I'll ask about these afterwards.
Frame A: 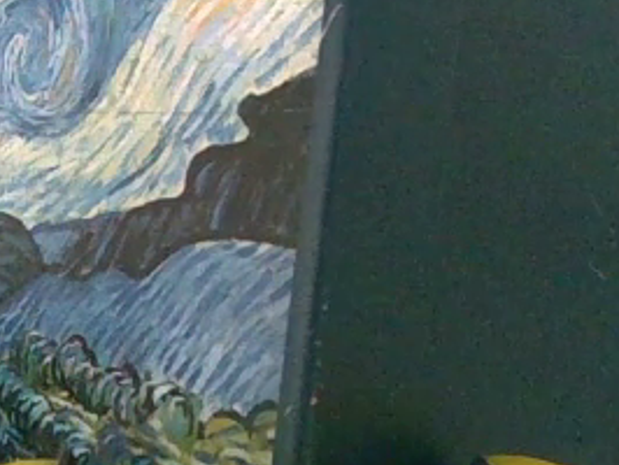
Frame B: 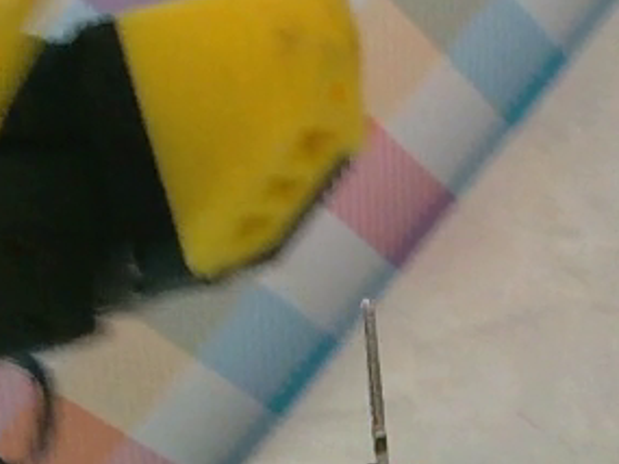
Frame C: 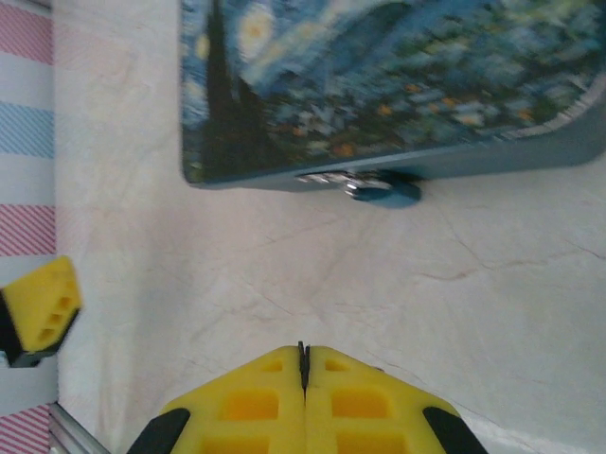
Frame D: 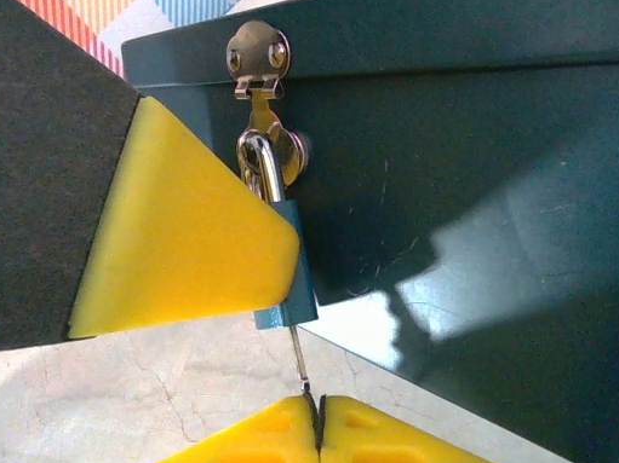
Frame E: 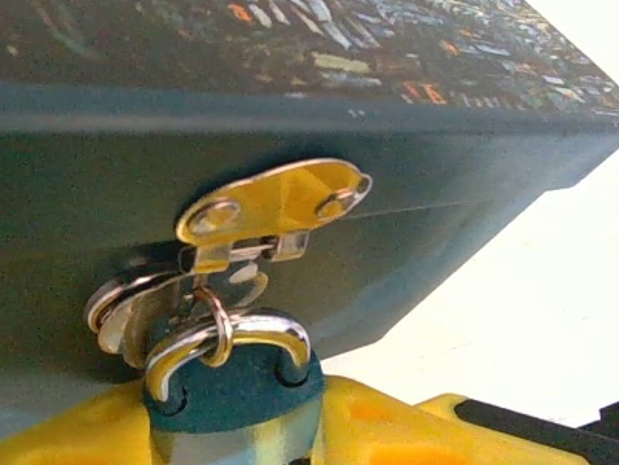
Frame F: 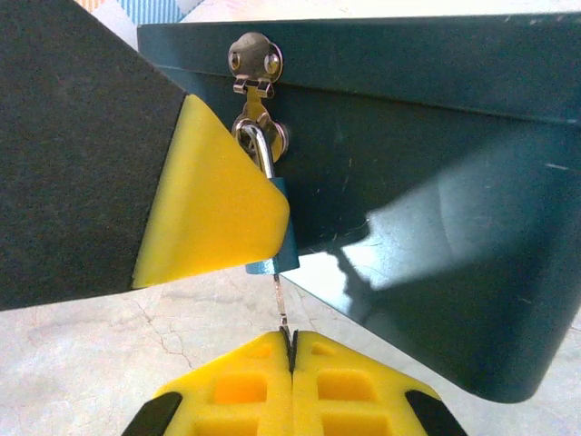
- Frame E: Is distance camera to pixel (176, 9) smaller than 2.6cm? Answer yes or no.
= No
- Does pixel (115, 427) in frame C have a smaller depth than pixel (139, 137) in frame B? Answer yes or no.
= No
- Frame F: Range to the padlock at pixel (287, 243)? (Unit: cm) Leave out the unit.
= 9
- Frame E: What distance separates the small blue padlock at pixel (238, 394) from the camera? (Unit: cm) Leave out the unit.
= 8
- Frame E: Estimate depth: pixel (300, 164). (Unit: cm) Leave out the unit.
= 6
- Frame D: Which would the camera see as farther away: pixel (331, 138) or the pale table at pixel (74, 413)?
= pale table at pixel (74, 413)
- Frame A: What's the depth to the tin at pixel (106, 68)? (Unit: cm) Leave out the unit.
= 10
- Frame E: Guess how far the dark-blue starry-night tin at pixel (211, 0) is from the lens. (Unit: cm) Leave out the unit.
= 6
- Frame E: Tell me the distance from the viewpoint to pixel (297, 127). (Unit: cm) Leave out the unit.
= 6
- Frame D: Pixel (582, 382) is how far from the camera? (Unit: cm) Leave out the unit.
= 7
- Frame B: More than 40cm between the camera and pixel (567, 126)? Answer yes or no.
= Yes
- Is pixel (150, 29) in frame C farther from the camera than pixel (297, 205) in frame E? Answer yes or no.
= Yes
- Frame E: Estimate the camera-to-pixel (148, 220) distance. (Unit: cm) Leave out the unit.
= 6
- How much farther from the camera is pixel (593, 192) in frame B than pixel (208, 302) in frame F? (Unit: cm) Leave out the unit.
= 37
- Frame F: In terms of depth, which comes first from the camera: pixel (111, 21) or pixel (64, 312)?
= pixel (64, 312)
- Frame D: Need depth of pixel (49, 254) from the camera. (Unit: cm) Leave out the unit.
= 6
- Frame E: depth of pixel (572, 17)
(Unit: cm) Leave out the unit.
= 42
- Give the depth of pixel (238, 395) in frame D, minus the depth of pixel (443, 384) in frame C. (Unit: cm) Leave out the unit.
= 5
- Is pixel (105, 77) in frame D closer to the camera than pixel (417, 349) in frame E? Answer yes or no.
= Yes
